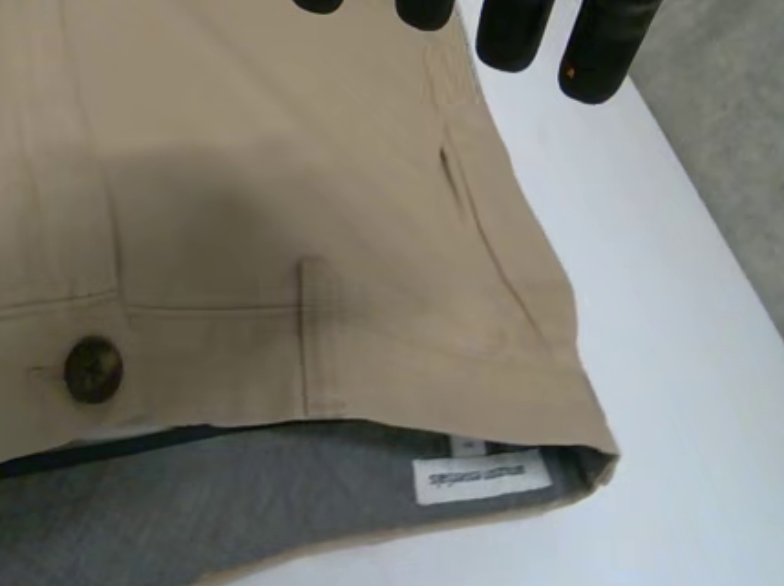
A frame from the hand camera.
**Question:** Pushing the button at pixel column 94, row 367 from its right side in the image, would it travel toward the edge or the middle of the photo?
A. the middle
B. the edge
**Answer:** B

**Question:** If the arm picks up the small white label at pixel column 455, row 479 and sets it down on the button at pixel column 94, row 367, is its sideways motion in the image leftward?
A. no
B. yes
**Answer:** B

